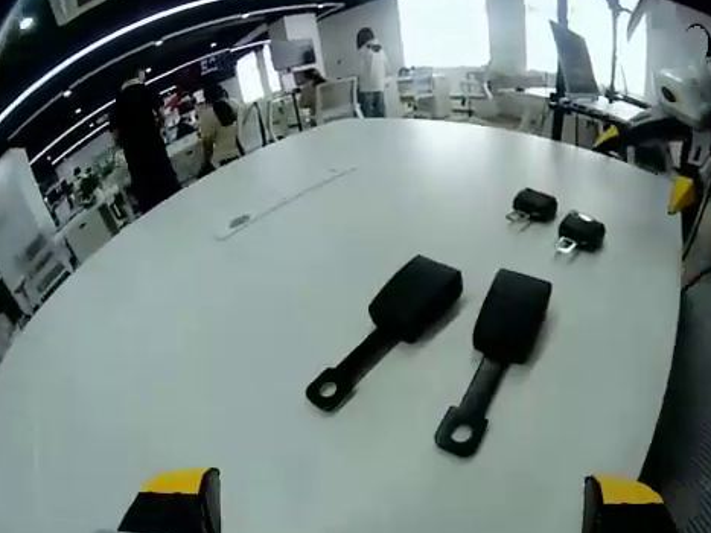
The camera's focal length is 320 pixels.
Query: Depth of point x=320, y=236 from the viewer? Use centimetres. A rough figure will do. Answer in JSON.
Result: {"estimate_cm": 37}
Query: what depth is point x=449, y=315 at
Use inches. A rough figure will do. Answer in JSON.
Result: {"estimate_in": 9}
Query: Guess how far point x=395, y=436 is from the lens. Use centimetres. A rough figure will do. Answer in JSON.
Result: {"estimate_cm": 17}
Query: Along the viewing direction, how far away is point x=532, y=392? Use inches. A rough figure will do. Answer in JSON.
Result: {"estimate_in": 7}
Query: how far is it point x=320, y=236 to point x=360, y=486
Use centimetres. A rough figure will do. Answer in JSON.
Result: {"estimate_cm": 27}
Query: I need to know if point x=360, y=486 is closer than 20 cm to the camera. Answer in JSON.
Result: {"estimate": true}
